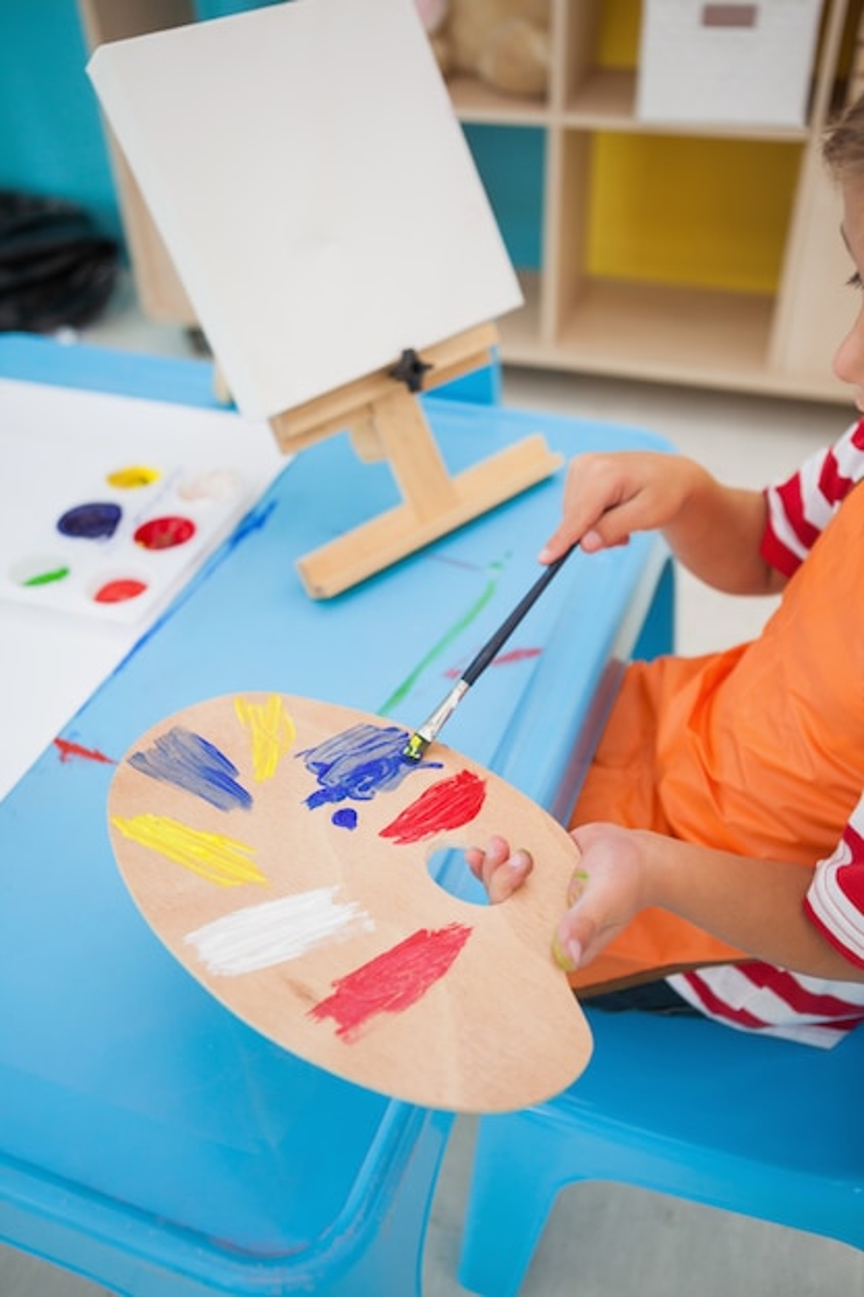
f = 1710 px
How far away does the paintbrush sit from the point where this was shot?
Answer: Approx. 37.3 inches
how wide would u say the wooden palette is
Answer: Approx. 6.4 inches
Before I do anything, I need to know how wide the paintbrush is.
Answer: Approx. 0.3 inches
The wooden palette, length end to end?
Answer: Approx. 10.4 inches
